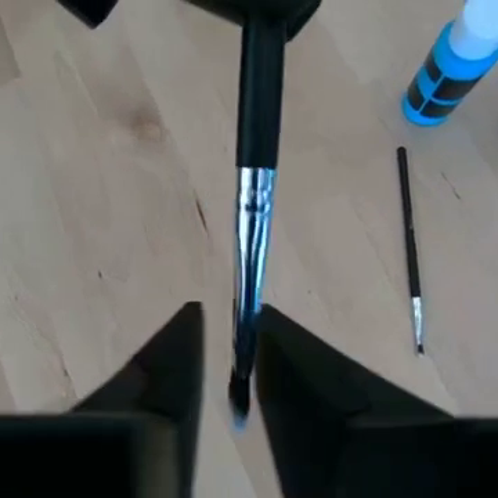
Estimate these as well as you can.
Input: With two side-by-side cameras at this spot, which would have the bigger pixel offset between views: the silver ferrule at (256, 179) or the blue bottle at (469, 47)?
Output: The silver ferrule.
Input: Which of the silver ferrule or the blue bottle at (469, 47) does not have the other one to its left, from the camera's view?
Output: The silver ferrule.
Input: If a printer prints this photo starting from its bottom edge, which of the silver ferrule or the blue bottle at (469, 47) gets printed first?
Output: The silver ferrule.
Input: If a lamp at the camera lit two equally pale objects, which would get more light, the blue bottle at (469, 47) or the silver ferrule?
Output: The silver ferrule.
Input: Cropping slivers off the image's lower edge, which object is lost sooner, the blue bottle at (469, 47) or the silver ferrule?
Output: The silver ferrule.
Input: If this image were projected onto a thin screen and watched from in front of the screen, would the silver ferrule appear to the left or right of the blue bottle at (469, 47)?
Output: Left.
